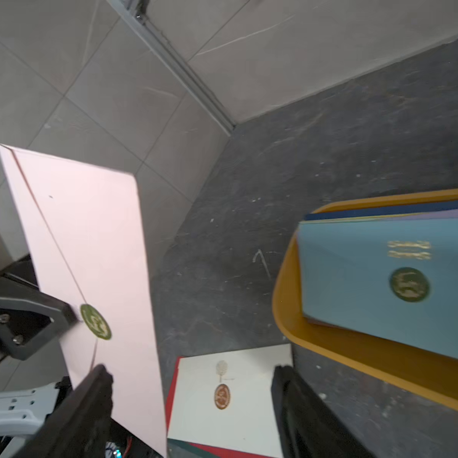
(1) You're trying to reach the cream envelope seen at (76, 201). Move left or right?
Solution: left
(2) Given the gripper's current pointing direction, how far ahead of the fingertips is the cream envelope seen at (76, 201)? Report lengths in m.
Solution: 0.050
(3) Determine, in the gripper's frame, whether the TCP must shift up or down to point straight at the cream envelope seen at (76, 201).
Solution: up
